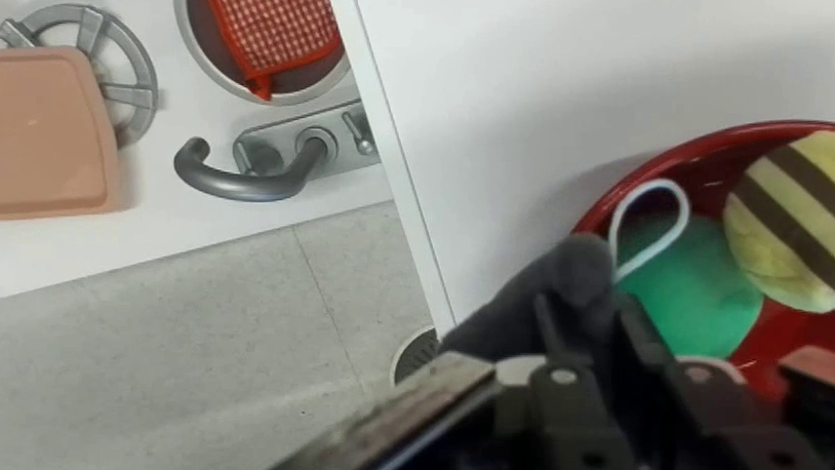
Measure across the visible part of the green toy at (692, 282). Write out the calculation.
Physical size: about 5.5 cm
Edge pixels: (641, 224), (742, 340)
Size in pixels = sqrt((742 - 641)^2 + (340 - 224)^2) = 154 px
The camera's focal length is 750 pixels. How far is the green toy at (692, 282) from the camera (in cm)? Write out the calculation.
Distance = focal length * physical size / size in pixels = 750 * 5.5 / 154 = 26.8 cm
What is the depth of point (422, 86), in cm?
28.5
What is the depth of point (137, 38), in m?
0.642
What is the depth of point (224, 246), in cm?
118.7
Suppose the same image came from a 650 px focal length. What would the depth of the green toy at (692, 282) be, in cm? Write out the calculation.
Distance = focal length * physical size / size in pixels = 650 * 5.5 / 154 = 23.2 cm
